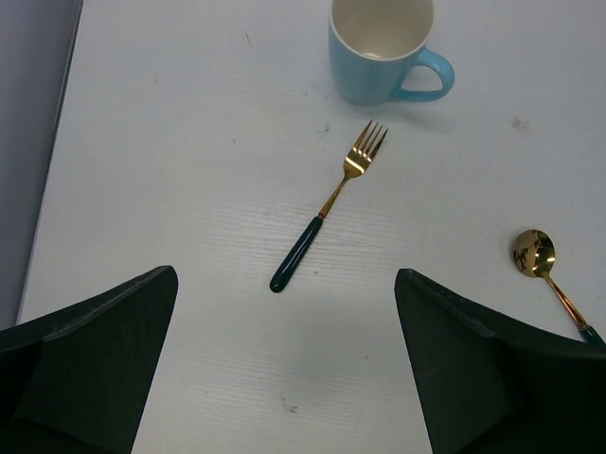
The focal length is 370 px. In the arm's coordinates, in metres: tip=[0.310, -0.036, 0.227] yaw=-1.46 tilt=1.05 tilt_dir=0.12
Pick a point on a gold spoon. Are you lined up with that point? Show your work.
Gold spoon: pixel (533, 246)
Where the gripper would land if lowered vertically: (299, 285)
Offset right in the image ≈ 0.214 m
Offset up in the image ≈ 0.036 m
Image right, in the arm's axes = (cos(yaw), sin(yaw)) = (cos(-1.46), sin(-1.46)) = (0.111, -0.994)
Image up, in the arm's axes = (-sin(yaw), cos(yaw)) = (0.994, 0.111)
Move = offset right × image right + offset up × image up = 0.214 × (0.111, -0.994) + 0.036 × (0.994, 0.111) = (0.060, -0.209) m
New position = tip + move = (0.310, -0.036) + (0.060, -0.209) = (0.370, -0.245) m
Distance to move = √(0.060² + (-0.209)²) = 0.217 m
Lined up (within 0.02 m)? 0.217 ≥ 0.02, so no
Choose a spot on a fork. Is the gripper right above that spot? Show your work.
Fork: pixel (365, 150)
Where the gripper would land if lowered vertically: (299, 285)
Offset right in the image ≈ 0.065 m
Offset up in the image ≈ 0.133 m
Image right, in the arm's axes = (cos(yaw), sin(yaw)) = (cos(-1.46), sin(-1.46)) = (0.111, -0.994)
Image up, in the arm's axes = (-sin(yaw), cos(yaw)) = (0.994, 0.111)
Move = offset right × image right + offset up × image up = 0.065 × (0.111, -0.994) + 0.133 × (0.994, 0.111) = (0.139, -0.050) m
New position = tip + move = (0.310, -0.036) + (0.139, -0.050) = (0.449, -0.086) m
Distance to move = √(0.139² + (-0.050)²) = 0.148 m
Lined up (within 0.02 m)? 0.148 ≥ 0.02, so no
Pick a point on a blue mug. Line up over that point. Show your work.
Blue mug: pixel (377, 38)
Where the gripper would land if lowered vertically: (299, 285)
Offset right in the image ≈ 0.074 m
Offset up in the image ≈ 0.233 m
Image right, in the arm's axes = (cos(yaw), sin(yaw)) = (cos(-1.46), sin(-1.46)) = (0.111, -0.994)
Image up, in the arm's axes = (-sin(yaw), cos(yaw)) = (0.994, 0.111)
Move = offset right × image right + offset up × image up = 0.074 × (0.111, -0.994) + 0.233 × (0.994, 0.111) = (0.240, -0.048) m
New position = tip + move = (0.310, -0.036) + (0.240, -0.048) = (0.550, -0.084) m
Distance to move = √(0.240² + (-0.048)²) = 0.245 m
Lined up before the move (within 0.02 m)? 0.245 ≥ 0.02, so no
